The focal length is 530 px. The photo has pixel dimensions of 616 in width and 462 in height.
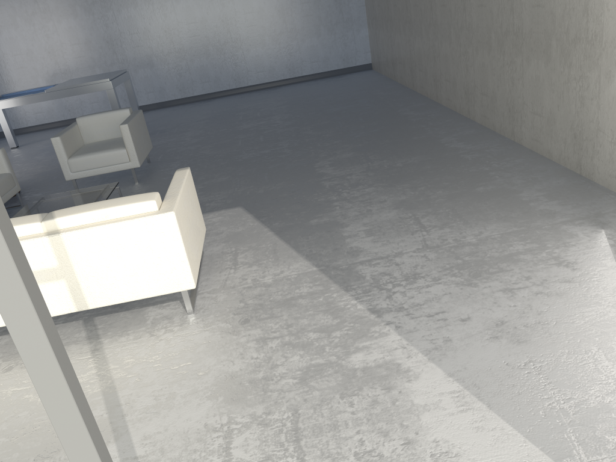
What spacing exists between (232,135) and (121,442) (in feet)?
16.6

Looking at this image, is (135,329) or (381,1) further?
(381,1)

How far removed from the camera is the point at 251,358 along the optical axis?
241 cm

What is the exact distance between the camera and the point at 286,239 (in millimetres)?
3538

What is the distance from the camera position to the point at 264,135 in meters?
6.37

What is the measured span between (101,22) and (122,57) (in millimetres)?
623

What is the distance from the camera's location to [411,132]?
542 centimetres

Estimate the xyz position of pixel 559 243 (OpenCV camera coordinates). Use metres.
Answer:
(1.36, 0.07, 2.90)

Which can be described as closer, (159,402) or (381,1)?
(159,402)

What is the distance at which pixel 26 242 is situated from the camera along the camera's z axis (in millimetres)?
2583

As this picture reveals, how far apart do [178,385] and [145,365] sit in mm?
264

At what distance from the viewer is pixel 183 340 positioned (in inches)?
104

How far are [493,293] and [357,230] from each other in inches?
44.0

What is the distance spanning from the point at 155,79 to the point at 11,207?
4.86 m

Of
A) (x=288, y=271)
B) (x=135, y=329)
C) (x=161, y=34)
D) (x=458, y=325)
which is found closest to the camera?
(x=458, y=325)

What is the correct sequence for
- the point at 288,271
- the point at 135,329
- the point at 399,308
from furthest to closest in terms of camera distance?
the point at 288,271 > the point at 135,329 > the point at 399,308

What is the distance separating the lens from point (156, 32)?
30.1 ft

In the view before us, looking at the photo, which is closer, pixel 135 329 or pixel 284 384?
pixel 284 384

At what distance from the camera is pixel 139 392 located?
2317mm

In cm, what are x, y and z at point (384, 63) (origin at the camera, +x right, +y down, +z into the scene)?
(126, -277, 881)

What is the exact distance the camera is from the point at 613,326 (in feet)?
7.22

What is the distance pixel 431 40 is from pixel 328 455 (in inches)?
217

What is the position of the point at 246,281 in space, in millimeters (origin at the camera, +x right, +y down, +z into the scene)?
(-356, 294, 3083)
